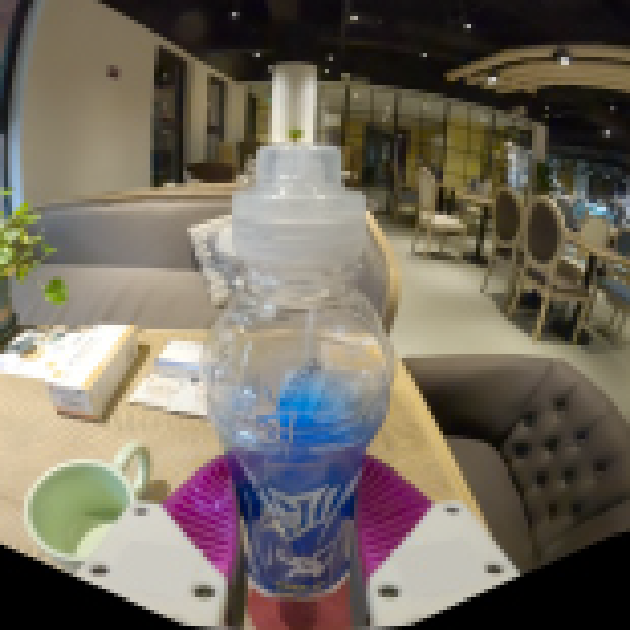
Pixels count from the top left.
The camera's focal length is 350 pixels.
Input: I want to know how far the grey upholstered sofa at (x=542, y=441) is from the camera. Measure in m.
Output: 0.6 metres.
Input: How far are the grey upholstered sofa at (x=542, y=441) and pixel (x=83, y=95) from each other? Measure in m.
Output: 3.0 metres.
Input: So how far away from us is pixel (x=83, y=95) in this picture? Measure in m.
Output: 1.7 metres.
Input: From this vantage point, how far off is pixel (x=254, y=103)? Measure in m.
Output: 5.7 metres.
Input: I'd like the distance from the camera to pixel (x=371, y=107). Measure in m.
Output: 5.5 metres.
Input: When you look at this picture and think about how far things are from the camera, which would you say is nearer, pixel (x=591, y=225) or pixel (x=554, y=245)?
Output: Pixel (x=554, y=245).
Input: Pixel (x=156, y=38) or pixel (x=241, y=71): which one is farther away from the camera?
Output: Pixel (x=241, y=71).
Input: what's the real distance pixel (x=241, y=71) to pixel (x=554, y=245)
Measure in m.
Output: 5.3 metres.
